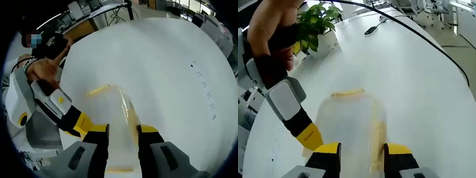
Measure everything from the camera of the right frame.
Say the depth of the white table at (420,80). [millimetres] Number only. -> 226
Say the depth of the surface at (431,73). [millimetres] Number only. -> 224
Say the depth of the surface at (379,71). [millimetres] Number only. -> 303
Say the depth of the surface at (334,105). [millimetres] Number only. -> 284
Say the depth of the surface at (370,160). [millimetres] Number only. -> 157
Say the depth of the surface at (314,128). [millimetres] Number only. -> 106
